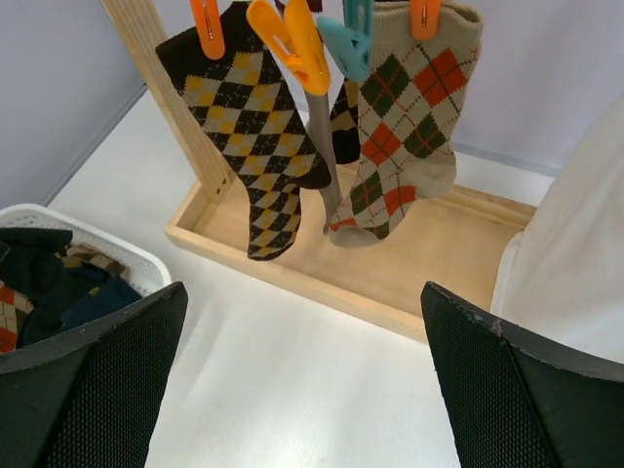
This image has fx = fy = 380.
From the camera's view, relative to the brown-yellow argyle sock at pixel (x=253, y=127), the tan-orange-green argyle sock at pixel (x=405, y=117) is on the right.
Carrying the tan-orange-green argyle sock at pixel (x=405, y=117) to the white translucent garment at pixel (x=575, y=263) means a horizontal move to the right in the frame.
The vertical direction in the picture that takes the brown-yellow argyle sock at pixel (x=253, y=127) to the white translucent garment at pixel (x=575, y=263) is down.
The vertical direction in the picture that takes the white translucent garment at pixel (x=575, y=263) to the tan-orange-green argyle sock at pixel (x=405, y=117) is up.
